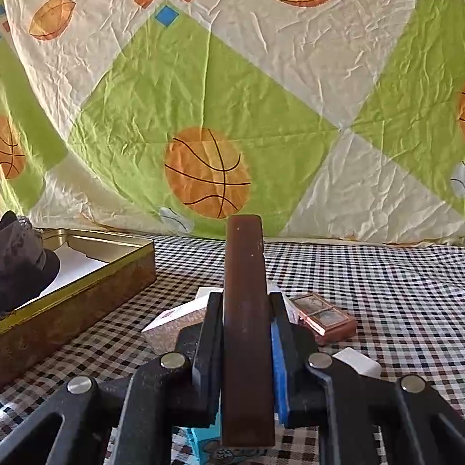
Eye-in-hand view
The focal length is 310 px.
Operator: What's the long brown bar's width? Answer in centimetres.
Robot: 1.5 cm
